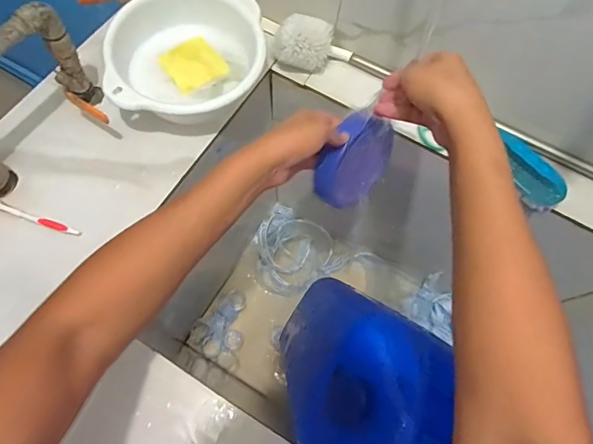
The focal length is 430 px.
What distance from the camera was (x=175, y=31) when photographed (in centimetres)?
57.2

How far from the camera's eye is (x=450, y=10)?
497mm

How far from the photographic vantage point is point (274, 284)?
3.061 ft

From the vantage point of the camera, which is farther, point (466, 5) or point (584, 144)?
point (584, 144)

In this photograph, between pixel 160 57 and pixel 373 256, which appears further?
pixel 373 256

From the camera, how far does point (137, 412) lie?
460 mm

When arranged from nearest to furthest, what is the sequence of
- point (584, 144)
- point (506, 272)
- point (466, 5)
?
point (506, 272)
point (466, 5)
point (584, 144)

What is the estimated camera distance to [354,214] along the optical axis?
3.156 feet

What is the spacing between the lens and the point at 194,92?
56.5 centimetres

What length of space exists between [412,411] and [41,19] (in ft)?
1.789

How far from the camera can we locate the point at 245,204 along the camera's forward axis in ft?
1.304

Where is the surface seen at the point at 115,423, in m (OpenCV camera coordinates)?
(-0.189, 0.209, 0.450)

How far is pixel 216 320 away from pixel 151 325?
127mm

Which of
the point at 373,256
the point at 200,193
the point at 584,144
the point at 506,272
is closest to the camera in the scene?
the point at 506,272

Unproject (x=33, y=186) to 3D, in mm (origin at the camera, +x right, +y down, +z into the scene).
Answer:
(-343, -47, 540)

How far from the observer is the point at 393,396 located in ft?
1.317

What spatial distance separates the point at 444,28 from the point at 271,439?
0.517 meters

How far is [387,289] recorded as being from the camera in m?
0.940

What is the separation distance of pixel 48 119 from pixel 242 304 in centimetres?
51.1

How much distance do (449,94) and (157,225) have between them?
0.846 feet

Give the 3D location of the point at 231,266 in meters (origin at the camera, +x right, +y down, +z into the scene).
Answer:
(-0.142, 0.093, 0.923)

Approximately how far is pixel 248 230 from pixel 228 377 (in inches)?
11.79

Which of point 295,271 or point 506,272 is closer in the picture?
point 506,272
